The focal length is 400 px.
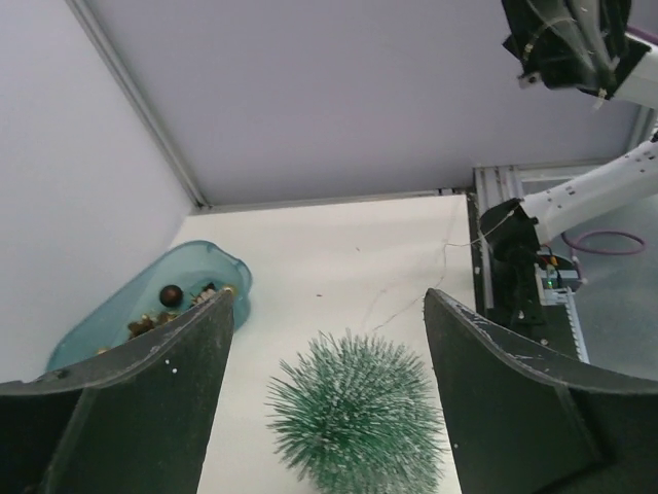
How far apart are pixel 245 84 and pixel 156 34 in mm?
196

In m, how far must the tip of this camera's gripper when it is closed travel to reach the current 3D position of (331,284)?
0.638

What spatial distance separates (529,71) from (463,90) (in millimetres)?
482

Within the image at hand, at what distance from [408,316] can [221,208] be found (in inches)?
24.65

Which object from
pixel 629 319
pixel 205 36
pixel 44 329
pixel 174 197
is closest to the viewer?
pixel 629 319

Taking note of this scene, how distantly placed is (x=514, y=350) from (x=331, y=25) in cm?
78.3

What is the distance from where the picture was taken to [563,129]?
798mm

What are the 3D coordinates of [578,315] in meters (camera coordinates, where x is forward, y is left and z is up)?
(0.617, -0.381, -0.101)

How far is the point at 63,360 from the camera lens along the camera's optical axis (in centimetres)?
72.5

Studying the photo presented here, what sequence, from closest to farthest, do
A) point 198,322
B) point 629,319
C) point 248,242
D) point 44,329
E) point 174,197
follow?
point 198,322
point 629,319
point 44,329
point 248,242
point 174,197

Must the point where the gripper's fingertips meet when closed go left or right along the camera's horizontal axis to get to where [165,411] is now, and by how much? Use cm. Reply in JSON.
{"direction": "left", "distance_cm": 3.6}

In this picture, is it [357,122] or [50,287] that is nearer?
[50,287]

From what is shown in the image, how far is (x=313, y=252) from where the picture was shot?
2.815 ft

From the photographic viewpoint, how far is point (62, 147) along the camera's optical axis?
0.747 meters

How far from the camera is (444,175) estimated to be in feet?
3.036

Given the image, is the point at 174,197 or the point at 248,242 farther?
the point at 174,197

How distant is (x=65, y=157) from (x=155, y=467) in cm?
84.6

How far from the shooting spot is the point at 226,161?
1.011 metres

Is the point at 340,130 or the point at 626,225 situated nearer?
the point at 626,225

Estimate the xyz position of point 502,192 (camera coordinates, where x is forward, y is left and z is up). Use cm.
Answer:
(83.7, -35.5, 12.0)

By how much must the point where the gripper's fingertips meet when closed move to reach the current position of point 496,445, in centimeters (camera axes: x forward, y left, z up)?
(-6.3, -3.7, -2.5)

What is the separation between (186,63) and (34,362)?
641 millimetres

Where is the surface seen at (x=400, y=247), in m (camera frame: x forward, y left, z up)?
(0.809, -0.137, 0.005)

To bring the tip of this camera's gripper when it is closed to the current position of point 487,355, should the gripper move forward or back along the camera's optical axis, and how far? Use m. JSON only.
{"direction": "back", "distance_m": 0.060}

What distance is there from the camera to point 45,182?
2.352 feet

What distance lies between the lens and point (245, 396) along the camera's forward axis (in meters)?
0.664

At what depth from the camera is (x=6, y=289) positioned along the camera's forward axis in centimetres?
64.8
